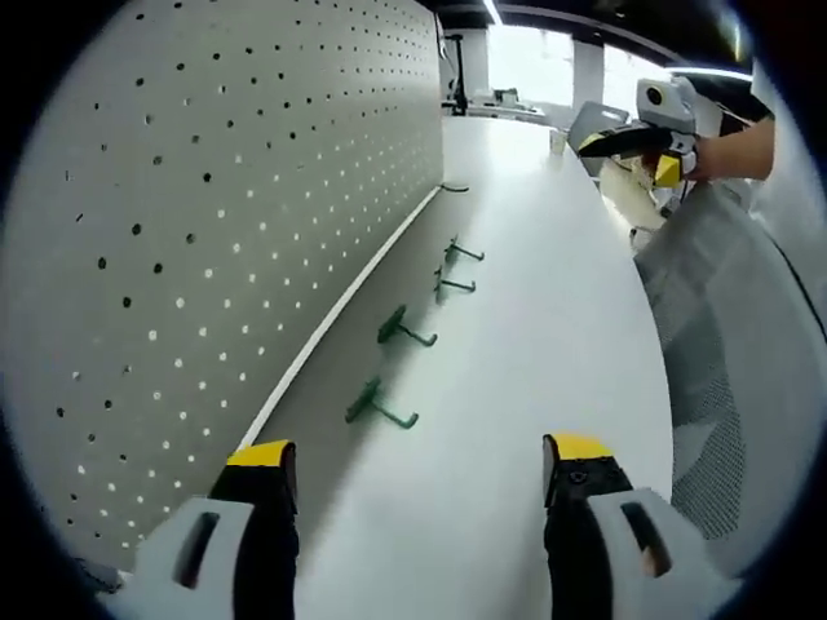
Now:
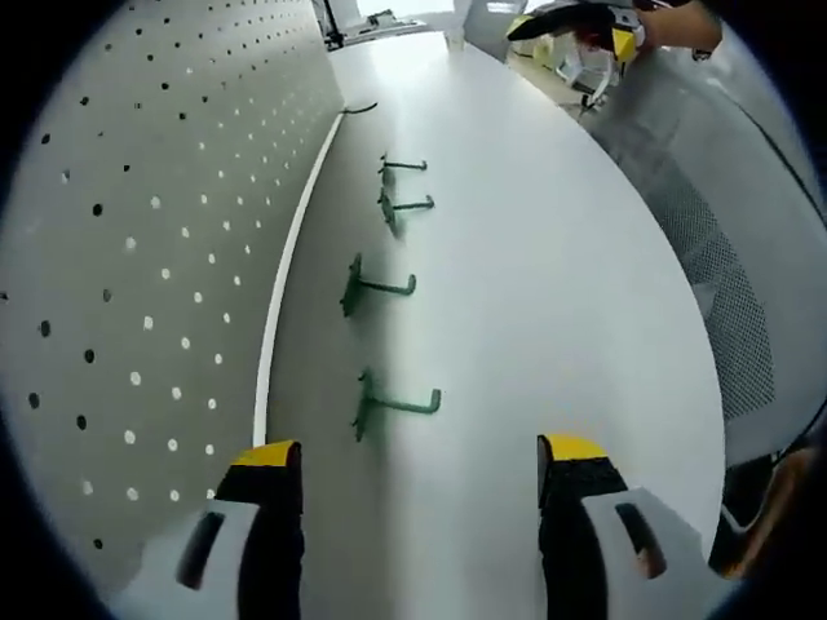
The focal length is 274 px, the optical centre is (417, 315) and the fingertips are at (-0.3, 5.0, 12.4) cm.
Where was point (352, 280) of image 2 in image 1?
[392, 320]
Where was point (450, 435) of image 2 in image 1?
[412, 449]
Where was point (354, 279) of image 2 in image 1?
[395, 320]
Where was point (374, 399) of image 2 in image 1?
[371, 401]
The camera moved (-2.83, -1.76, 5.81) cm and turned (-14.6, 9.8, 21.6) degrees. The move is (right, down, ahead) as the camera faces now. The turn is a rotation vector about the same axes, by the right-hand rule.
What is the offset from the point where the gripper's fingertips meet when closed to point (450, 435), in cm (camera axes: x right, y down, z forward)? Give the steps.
Match in image 1: (412, 449)
Lens distortion: small
Corrected for the turn = (412, 449) rotated by (14.6, -9.8, -21.6) degrees = (402, 374)
Disparity in y = 374 - 435 = -61 px
Pixels from centre = 374 - 315 = 59 px
Depth = (focal length * move down - pixels from centre * move ahead) / disparity = (274 * (-1.76) - 59 * 5.81) / (-61) = (-482.24 - 342.79) / (-61) = -825.03 / (-61) = 13.5 cm
Right of the camera ≈ 1.8 cm
Down from the camera ≈ 6.4 cm
From the fingertips = (right, down, depth) - fingertips = (1.8, 6.4, 13.5) - (-0.3, 5.0, 12.4) = (2.1, 1.4, 1.1) cm
Between the fingers? maybe
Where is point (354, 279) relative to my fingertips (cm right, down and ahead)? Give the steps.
Match in image 1: (395, 320)
Lens distortion: small
Corrected for the turn = (395, 320) rotated by (14.6, -9.8, -21.6) degrees = (337, 267)
Disparity in x = 337 - 354 = -17 px
Pixels from centre = 337 - 417 = -80 px
Depth = (focal length * move right - pixels from centre * move ahead) / disparity = (274 * (-2.83) - (-80) * 5.81) / (-17) = (-775.42 - (-464.8)) / (-17) = -310.62 / (-17) = 18.3 cm
Right of the camera ≈ -4.3 cm
Down from the camera ≈ -2.5 cm
From the fingertips = (right, down, depth) - fingertips = (-4.3, -2.5, 18.3) - (-0.3, 5.0, 12.4) = (-4.0, -7.5, 5.9) cm
Between the fingers? no
